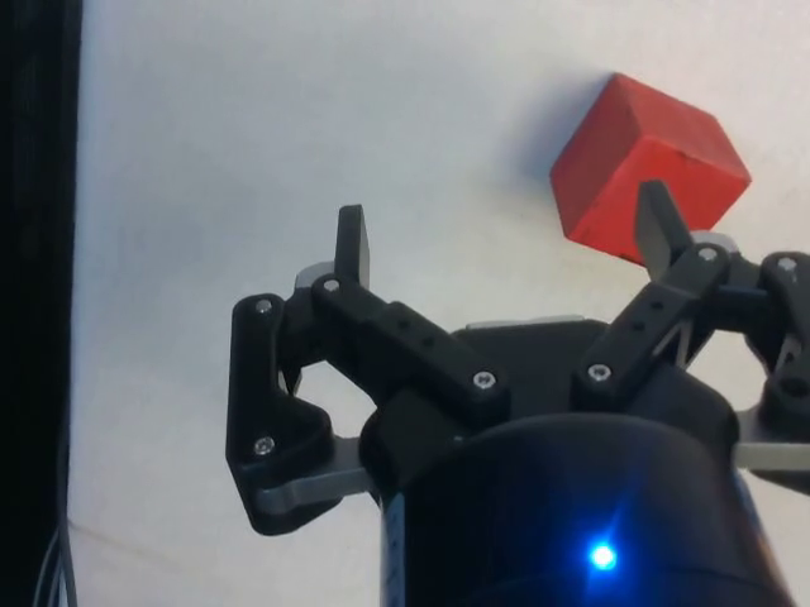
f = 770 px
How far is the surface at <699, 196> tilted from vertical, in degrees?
88
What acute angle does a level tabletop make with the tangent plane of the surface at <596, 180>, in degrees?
89
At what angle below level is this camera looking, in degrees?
49
